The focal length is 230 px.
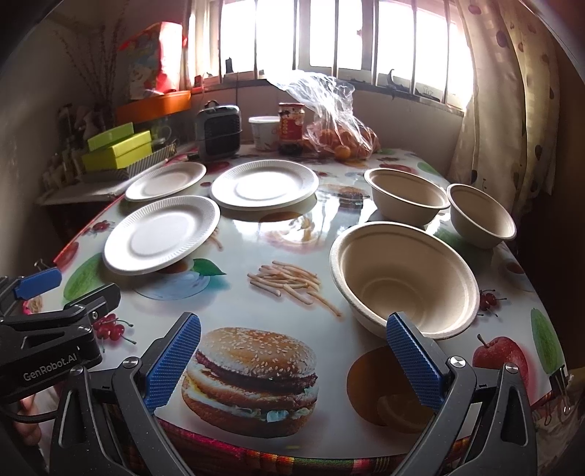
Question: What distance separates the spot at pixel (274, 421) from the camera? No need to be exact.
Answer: Approx. 112 mm

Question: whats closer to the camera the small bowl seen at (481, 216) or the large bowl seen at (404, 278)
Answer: The large bowl

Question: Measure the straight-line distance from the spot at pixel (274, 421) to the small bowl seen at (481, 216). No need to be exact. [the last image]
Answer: Approx. 397 mm

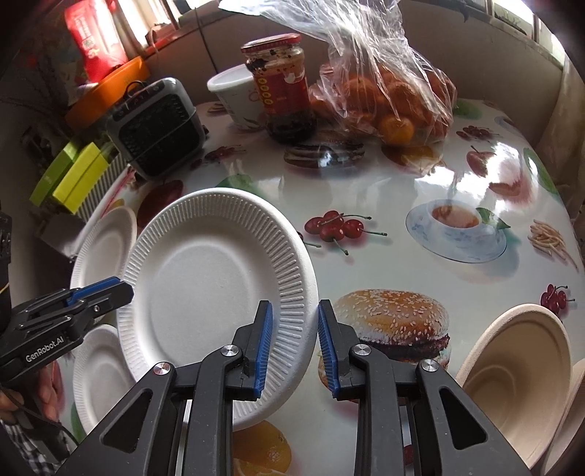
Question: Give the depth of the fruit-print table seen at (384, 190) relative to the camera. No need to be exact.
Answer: Approx. 196 mm

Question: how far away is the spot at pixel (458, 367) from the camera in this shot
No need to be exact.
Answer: Approx. 110 mm

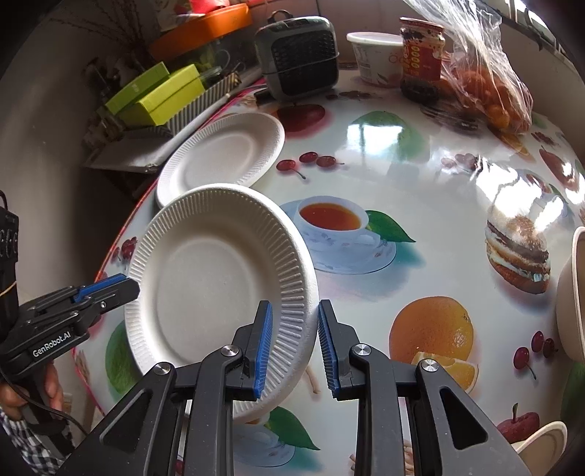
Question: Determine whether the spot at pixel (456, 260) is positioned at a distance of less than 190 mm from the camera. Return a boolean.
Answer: True

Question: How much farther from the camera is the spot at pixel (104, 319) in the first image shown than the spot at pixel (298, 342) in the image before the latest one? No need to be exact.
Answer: 48 mm

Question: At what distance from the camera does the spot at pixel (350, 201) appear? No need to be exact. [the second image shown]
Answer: Approx. 197 mm

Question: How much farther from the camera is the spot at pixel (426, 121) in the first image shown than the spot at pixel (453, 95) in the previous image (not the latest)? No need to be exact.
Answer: 407 mm

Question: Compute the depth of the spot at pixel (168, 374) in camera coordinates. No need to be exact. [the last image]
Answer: Approx. 64 mm

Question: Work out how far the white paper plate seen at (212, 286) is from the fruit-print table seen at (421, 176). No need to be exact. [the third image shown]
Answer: Approx. 205 mm

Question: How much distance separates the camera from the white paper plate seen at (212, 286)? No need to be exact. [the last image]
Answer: Approx. 152 mm

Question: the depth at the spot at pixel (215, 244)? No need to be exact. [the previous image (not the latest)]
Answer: Approx. 159 mm

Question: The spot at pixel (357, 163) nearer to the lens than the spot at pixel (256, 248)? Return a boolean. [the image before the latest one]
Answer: False

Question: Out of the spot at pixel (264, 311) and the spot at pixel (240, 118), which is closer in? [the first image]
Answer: The spot at pixel (264, 311)

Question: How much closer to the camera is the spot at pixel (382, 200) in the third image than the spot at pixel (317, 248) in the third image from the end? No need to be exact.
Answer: 69 mm

